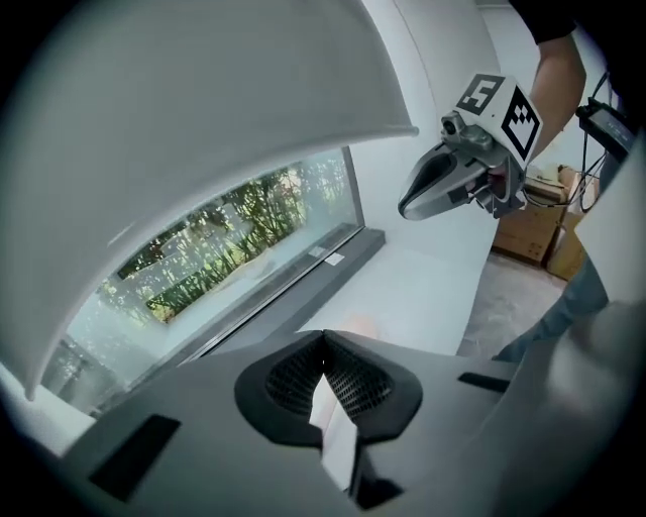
The camera is separated from the spot at pixel 213,342 by 27.4 centimeters.
The 3D distance between the spot at pixel 397,304 and the spot at pixel 295,310 comes to 22.1 centimeters.
In this image, the depth of the spot at pixel 363,247 is roughly 41.9 centimeters.
The spot at pixel 304,243 sits 52.5 centimeters from the camera.
Out of the spot at pixel 430,242 and the spot at pixel 199,273, the one further from the camera is the spot at pixel 199,273.
The camera depth at the spot at pixel 397,304 is 30.5 centimeters.
The estimated depth of the spot at pixel 295,310 from the camera is 31.5 centimeters.
A string stretched from the spot at pixel 363,247 to the spot at pixel 304,243 would measure 21.0 centimeters.
